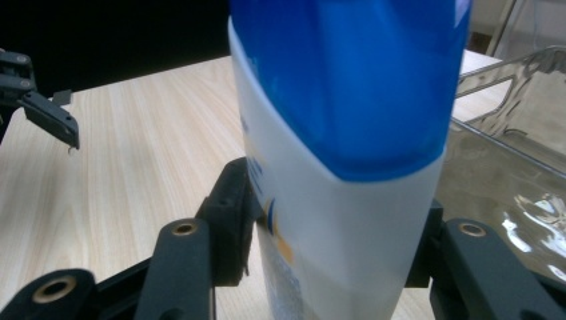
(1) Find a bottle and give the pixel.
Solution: 341,134
